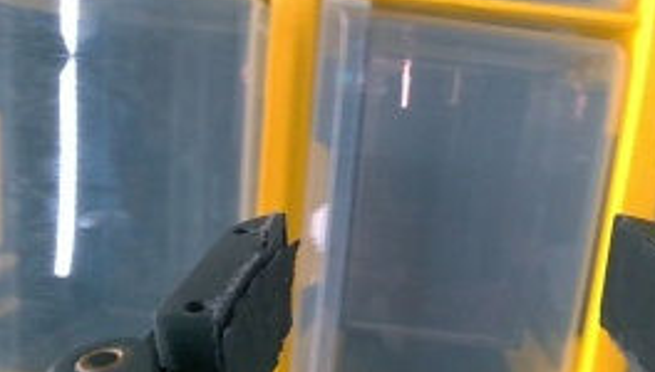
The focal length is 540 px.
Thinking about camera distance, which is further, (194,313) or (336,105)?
(336,105)

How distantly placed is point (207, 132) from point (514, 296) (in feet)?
0.319

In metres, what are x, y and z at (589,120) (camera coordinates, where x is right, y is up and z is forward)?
(0.071, 0.018, 0.140)

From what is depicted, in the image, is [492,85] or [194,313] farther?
[492,85]

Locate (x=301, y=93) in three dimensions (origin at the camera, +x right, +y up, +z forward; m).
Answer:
(-0.006, 0.024, 0.145)

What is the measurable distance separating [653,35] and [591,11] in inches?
0.66

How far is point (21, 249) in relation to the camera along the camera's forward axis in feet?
0.537

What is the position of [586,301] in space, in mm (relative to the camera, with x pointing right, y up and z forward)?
(75, -33, 145)

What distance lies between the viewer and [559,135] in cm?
14.1

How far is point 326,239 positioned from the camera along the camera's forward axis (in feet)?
0.487

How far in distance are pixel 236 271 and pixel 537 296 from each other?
0.099 meters

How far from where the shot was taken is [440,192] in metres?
0.147

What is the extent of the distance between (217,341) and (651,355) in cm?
6.9

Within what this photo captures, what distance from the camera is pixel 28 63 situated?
0.156 meters

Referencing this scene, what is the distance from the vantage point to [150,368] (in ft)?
0.222

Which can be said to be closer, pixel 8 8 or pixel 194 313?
pixel 194 313

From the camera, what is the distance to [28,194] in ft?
0.531

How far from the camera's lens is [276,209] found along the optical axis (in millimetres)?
149

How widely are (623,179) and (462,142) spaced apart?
0.044 metres

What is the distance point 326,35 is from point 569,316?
10.3cm

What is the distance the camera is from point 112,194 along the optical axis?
0.522ft
